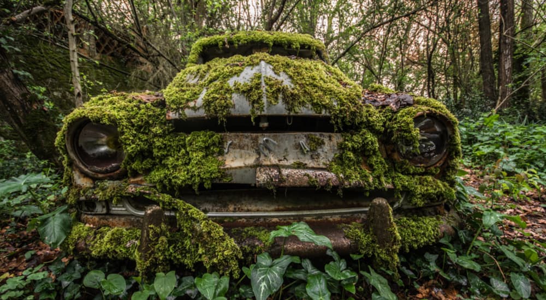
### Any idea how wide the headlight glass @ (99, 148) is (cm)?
Approx. 17.6 centimetres

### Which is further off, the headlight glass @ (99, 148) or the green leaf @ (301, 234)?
The headlight glass

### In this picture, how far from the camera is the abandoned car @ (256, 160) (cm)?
Approx. 98.7 centimetres

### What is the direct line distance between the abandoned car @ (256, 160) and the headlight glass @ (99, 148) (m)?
Approx. 0.591 metres

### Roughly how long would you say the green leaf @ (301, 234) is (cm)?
Approx. 18.1 centimetres

